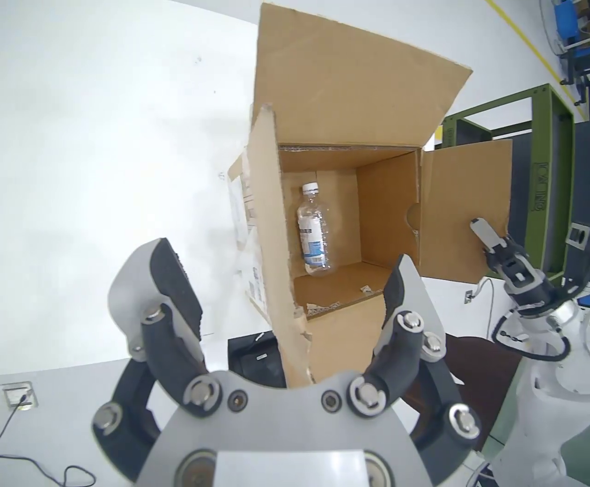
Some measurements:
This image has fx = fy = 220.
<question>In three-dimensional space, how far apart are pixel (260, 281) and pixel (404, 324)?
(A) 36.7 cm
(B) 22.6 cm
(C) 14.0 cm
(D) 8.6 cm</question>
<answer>B</answer>
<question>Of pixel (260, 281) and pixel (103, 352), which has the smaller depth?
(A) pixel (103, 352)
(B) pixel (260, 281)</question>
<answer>B</answer>
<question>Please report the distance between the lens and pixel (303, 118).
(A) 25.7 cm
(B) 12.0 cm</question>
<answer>A</answer>
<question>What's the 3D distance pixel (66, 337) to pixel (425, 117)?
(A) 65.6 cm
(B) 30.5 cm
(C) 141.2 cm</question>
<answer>A</answer>
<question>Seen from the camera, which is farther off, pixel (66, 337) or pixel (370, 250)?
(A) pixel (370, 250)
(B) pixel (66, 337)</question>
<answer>A</answer>
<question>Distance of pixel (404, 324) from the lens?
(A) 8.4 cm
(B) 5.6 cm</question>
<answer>A</answer>
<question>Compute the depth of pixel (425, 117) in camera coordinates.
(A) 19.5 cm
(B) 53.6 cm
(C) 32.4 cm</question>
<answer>C</answer>
